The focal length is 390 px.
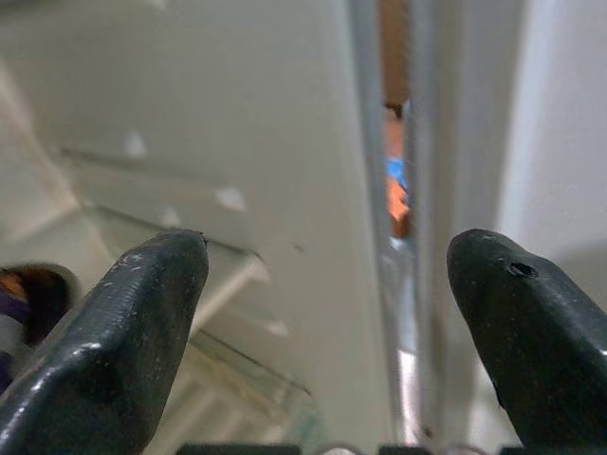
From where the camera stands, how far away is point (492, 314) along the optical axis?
8.2cm

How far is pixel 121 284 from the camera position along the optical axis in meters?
0.07

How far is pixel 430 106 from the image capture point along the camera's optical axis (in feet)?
0.48

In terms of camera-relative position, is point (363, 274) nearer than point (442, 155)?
No

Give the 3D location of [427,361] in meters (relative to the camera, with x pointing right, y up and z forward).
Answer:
(0.078, -0.088, 0.250)

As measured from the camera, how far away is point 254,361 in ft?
1.29

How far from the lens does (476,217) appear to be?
181mm

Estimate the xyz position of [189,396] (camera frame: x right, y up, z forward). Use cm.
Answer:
(-11.4, -16.6, 37.3)

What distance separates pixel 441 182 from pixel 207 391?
1.034 ft

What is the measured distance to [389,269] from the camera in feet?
0.69

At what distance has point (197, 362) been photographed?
40.4 centimetres

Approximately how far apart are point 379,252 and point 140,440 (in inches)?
6.11

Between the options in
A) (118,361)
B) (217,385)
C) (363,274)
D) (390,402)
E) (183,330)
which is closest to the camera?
(118,361)

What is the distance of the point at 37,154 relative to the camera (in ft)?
1.23

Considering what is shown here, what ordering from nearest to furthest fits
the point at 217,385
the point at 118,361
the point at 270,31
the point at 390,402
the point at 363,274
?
1. the point at 118,361
2. the point at 270,31
3. the point at 363,274
4. the point at 390,402
5. the point at 217,385

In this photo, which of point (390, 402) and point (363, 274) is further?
point (390, 402)

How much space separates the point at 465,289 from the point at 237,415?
0.32m

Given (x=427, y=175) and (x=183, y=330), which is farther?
(x=427, y=175)

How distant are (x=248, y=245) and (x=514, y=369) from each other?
0.668ft

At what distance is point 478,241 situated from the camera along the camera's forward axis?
0.09 m

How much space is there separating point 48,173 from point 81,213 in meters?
0.05

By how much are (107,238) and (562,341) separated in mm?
426

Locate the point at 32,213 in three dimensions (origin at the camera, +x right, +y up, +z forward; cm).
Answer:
(-28.0, 1.3, 39.3)
